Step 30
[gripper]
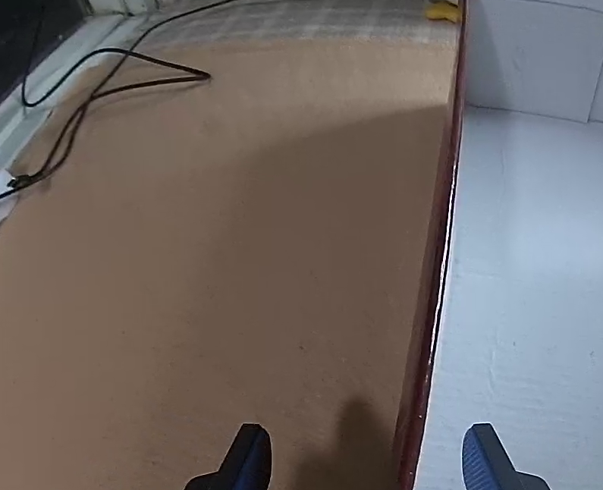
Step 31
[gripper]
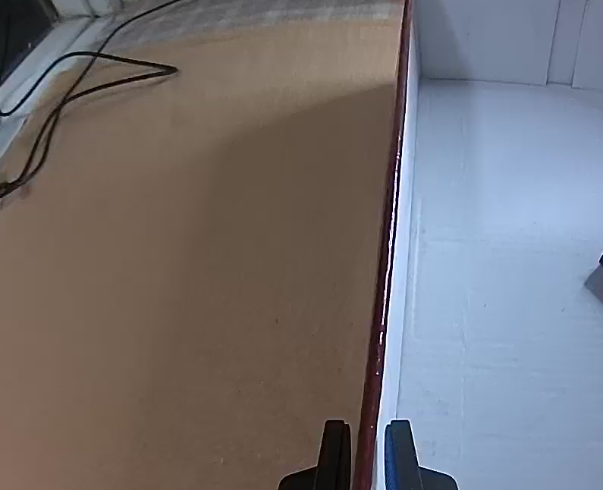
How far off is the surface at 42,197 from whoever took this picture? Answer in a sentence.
The surface at 42,197 has a depth from the camera of 312 mm.
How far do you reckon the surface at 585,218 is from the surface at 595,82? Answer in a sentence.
The distance separating the surface at 585,218 and the surface at 595,82 is roughly 116 mm.
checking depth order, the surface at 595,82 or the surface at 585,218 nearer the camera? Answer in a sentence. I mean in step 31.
Of the surface at 595,82 and the surface at 585,218, the one in front from the camera's view is the surface at 585,218.
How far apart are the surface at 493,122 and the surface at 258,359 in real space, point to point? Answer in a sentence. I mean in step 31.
The real-world distance between the surface at 493,122 and the surface at 258,359 is approximately 182 mm.
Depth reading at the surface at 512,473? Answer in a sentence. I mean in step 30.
The picture puts the surface at 512,473 at a depth of 81 mm.
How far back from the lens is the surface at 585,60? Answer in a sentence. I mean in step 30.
The camera sees the surface at 585,60 at a depth of 217 mm.
